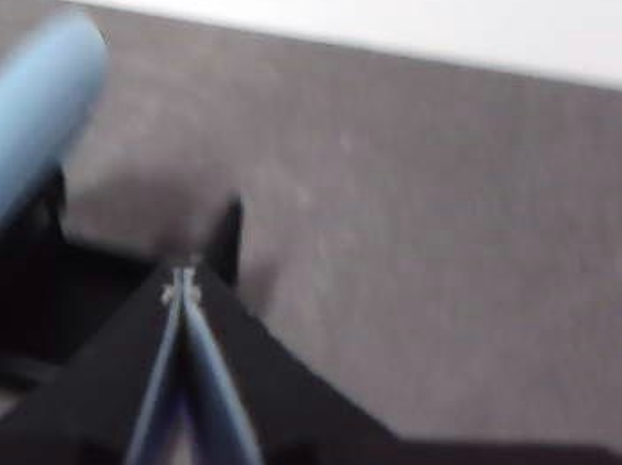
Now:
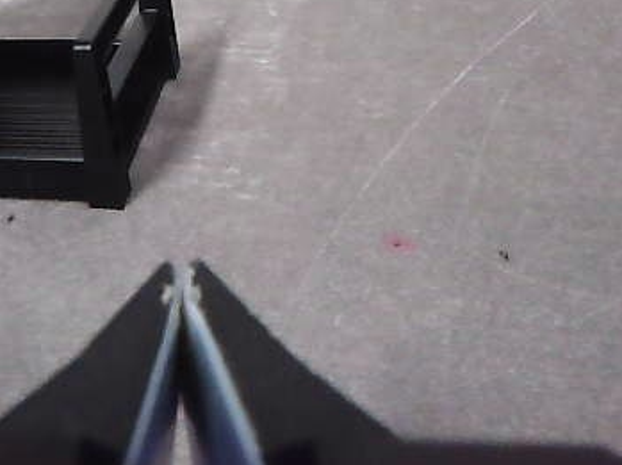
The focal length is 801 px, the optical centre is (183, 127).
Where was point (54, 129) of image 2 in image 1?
hidden
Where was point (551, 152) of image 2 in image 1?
out of view
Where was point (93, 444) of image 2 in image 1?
on the gripper
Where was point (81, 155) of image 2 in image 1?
hidden
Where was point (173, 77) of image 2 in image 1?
hidden
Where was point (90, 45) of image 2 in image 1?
hidden
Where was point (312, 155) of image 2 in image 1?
hidden
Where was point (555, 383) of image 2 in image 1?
out of view
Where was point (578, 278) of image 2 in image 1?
out of view
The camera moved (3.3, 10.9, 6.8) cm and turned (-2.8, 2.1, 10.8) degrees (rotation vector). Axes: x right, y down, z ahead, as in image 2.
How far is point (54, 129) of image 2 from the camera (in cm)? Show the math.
In image 1: hidden, so can't triangulate
Depth by eye ≈ 38.3 cm
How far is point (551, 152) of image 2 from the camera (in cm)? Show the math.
In image 1: out of view, so can't triangulate
Depth by eye ≈ 33.5 cm
